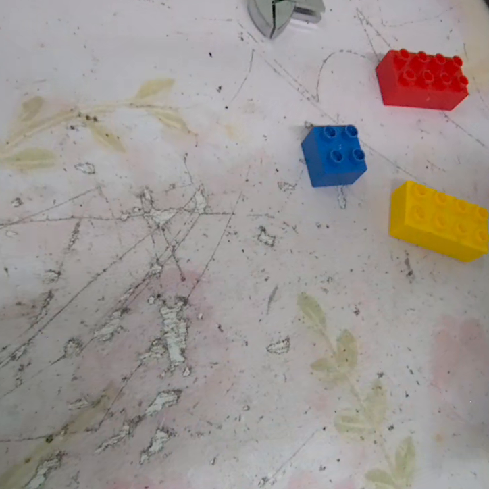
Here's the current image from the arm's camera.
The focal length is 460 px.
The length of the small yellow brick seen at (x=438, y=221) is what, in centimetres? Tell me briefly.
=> Roughly 6.7 centimetres.
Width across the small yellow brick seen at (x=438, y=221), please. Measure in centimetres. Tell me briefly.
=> I'd estimate 3.6 centimetres.
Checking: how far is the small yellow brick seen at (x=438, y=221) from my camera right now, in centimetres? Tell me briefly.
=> It's 29.5 centimetres away.
